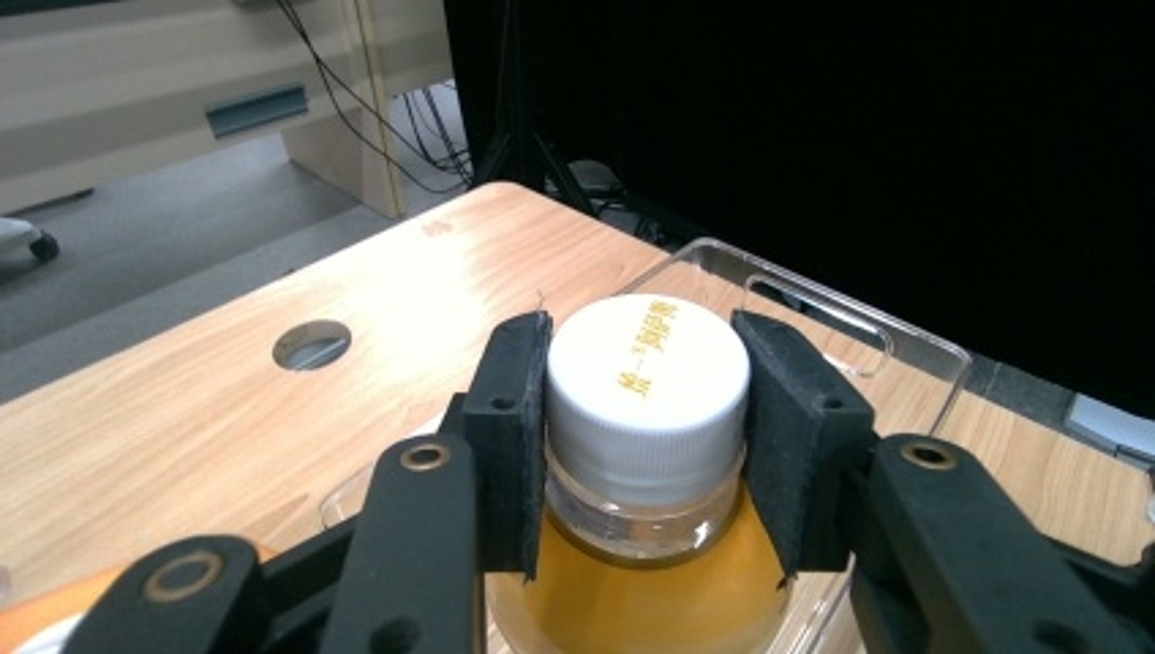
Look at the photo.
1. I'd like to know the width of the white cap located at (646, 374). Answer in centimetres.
2.8 centimetres
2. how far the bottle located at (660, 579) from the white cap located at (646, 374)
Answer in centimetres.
3.2 centimetres
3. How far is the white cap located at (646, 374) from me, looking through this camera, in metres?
0.088 metres
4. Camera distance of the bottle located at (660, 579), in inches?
3.5 inches
